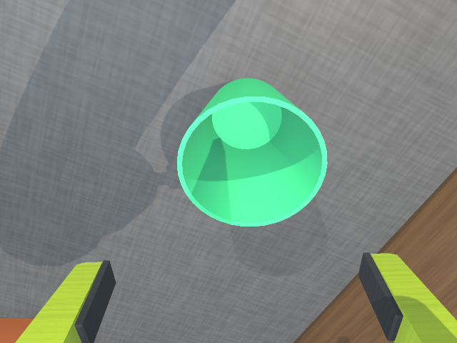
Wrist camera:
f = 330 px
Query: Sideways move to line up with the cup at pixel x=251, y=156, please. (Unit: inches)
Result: Right by 0.7in.
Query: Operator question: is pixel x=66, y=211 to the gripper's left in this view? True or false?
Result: True.
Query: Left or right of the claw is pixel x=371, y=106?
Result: Right.
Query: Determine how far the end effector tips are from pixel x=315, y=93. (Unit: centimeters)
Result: Around 19.9cm.
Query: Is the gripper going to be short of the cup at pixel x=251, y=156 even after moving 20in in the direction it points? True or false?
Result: False.
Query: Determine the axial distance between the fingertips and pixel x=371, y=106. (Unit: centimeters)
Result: Around 18.7cm.
